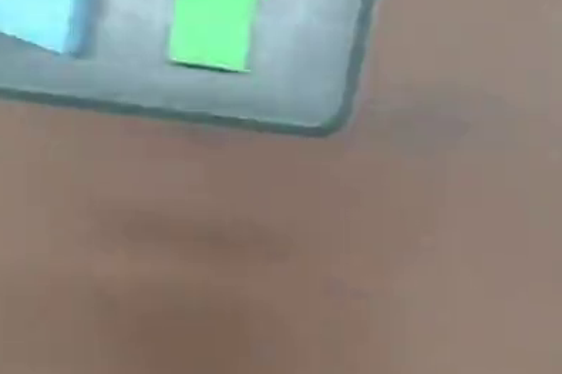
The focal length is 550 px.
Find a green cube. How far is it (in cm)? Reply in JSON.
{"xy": [215, 10], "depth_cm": 41.6}
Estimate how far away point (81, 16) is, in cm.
44.8
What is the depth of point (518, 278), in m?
0.575
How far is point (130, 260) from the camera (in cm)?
55.3
